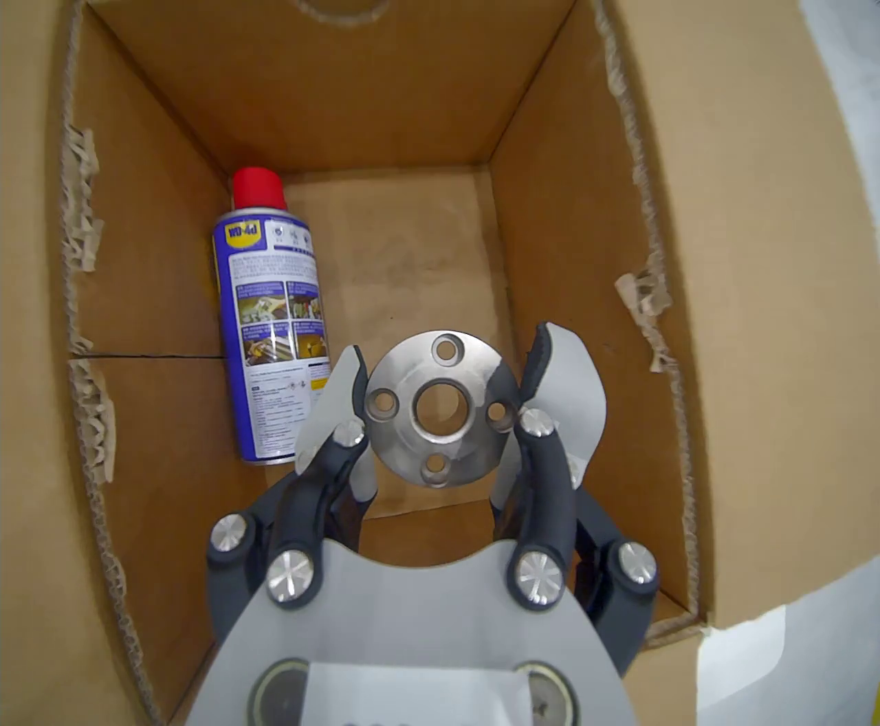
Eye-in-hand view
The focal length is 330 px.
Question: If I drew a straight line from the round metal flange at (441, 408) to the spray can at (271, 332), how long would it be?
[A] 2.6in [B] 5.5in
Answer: B

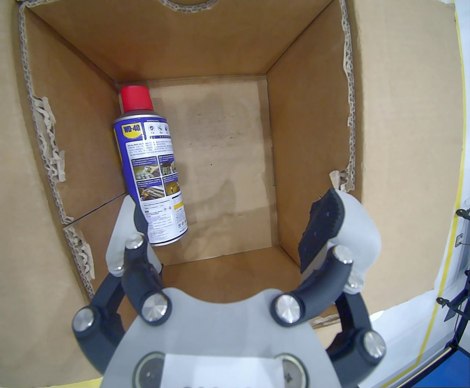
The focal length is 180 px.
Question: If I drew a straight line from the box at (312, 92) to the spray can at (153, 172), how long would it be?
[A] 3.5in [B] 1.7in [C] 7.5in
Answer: C

